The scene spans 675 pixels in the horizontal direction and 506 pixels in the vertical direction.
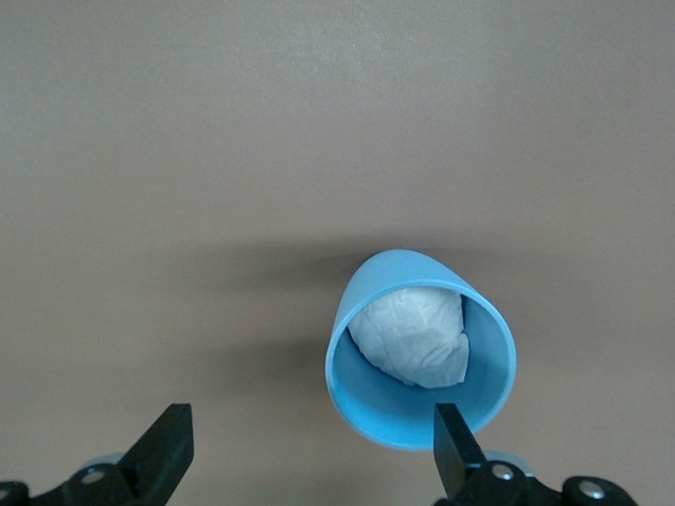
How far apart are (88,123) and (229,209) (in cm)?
9.7

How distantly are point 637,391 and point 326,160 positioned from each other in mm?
267

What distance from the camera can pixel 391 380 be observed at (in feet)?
0.725

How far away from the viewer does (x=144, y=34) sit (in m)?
0.234

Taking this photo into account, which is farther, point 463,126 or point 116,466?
point 463,126

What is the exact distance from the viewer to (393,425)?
191 millimetres

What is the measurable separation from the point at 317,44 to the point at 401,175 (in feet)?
0.290

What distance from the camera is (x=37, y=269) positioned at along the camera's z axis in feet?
0.884

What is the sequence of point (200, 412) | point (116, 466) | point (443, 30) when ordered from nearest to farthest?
1. point (116, 466)
2. point (443, 30)
3. point (200, 412)

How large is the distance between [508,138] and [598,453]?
24.0cm

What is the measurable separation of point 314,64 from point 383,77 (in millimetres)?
40

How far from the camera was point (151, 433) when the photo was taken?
126mm

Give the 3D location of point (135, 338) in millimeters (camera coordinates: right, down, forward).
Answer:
(-139, 58, 280)

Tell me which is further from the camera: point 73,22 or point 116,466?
point 73,22

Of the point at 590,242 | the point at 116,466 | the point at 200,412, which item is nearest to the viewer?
the point at 116,466

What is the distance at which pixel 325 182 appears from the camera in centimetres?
25.2

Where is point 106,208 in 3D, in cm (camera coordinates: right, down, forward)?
(-14.6, -2.8, 25.8)

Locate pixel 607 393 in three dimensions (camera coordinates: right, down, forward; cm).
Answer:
(19.0, 9.9, 28.4)

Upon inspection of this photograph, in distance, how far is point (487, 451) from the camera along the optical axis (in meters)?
0.291

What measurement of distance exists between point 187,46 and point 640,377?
0.363 metres

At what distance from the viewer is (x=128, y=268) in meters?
0.268

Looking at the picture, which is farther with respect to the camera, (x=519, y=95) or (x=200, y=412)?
(x=200, y=412)

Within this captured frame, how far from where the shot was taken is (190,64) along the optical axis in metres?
0.237
